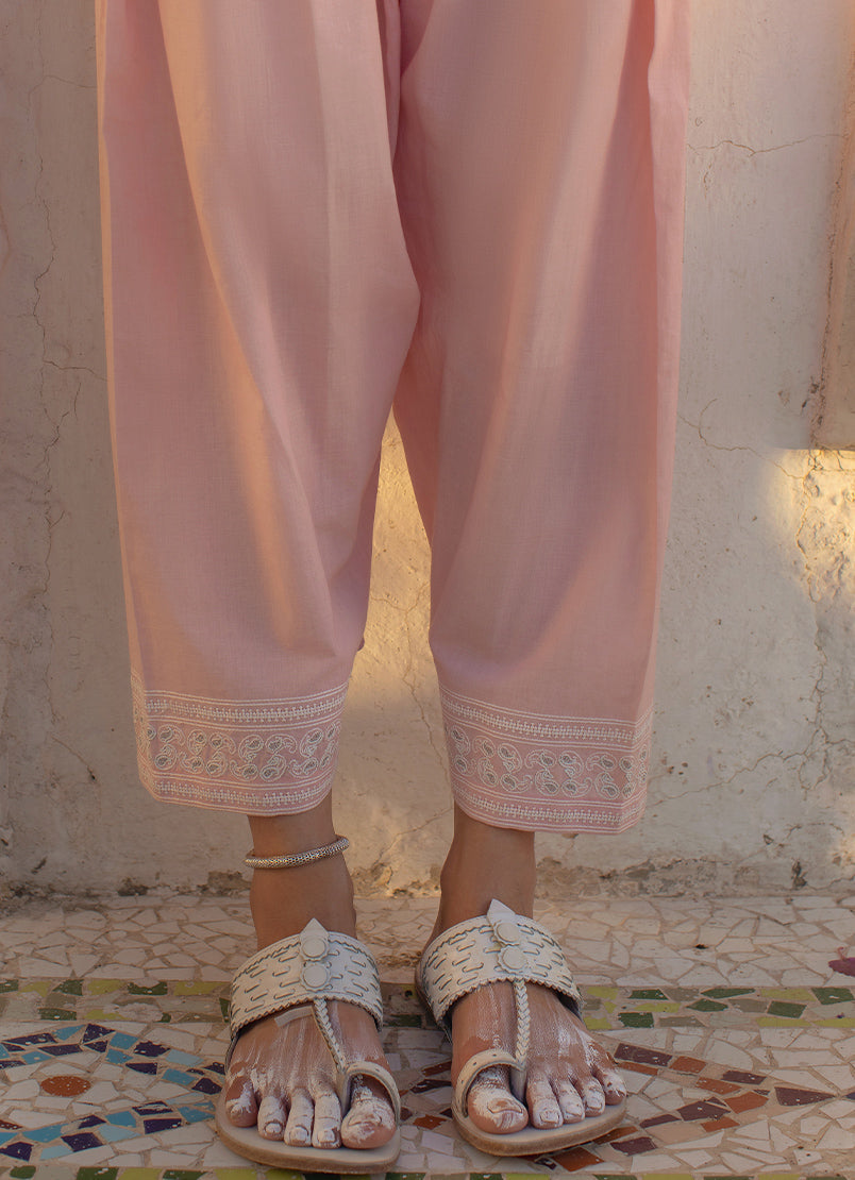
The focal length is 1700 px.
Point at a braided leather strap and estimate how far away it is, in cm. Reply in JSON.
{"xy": [493, 961], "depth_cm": 106.0}
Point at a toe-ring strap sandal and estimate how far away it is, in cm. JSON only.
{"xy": [515, 966], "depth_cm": 105.3}
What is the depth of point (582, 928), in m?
1.29
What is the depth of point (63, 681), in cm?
130.8
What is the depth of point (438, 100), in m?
1.05
